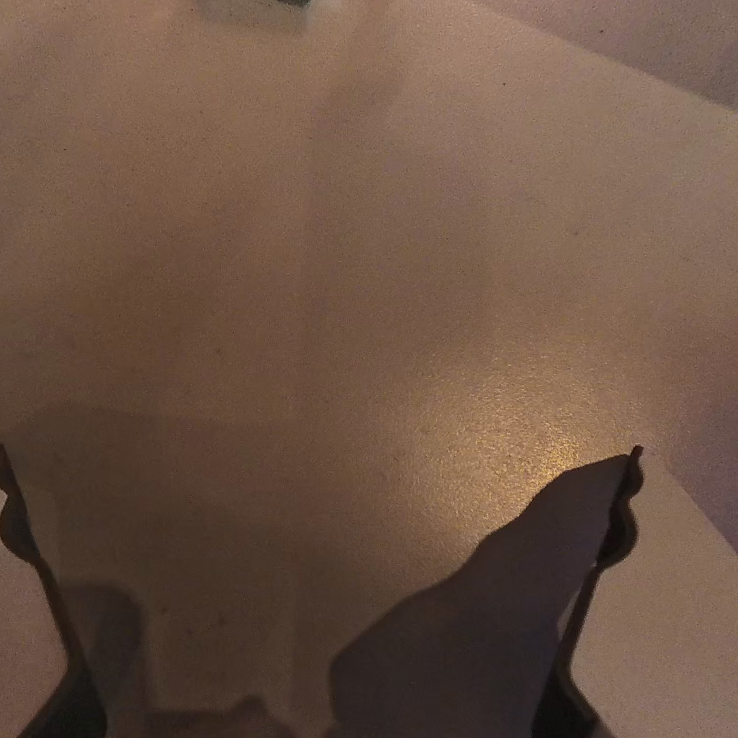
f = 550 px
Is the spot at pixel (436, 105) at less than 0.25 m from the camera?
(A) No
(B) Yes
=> (B)
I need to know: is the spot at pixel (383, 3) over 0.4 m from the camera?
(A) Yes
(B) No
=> (B)
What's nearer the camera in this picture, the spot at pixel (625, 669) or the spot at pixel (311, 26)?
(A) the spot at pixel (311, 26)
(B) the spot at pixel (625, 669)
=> (B)
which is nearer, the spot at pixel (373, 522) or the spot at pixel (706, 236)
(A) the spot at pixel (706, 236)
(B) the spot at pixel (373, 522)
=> (B)
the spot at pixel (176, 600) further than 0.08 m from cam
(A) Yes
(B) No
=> (A)
